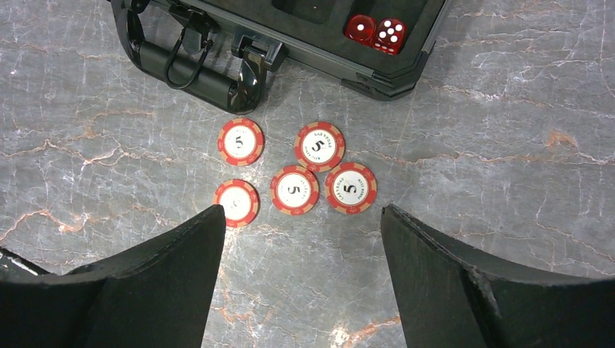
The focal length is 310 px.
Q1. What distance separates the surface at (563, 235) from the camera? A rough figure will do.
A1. 22 cm

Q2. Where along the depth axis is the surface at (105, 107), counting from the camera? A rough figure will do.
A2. 29 cm

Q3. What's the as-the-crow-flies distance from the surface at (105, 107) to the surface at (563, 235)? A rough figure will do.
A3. 39 cm

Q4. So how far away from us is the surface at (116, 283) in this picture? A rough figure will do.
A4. 6 cm

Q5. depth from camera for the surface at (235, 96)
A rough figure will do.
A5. 24 cm

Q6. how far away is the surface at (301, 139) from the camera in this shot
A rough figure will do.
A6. 25 cm

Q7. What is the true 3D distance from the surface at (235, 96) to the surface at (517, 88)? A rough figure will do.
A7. 21 cm

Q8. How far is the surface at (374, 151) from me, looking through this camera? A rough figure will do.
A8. 24 cm

